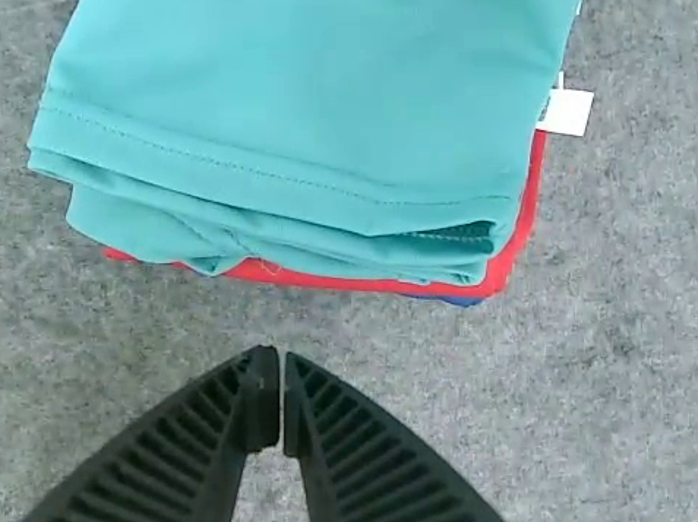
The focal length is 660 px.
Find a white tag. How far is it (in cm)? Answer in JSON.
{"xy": [565, 108], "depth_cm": 19.3}
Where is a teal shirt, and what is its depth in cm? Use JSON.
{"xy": [328, 56], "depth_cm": 19.1}
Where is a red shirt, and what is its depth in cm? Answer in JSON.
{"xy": [328, 280], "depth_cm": 22.9}
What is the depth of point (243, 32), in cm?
19.0
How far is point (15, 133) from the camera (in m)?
0.25
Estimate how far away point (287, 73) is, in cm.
19.2
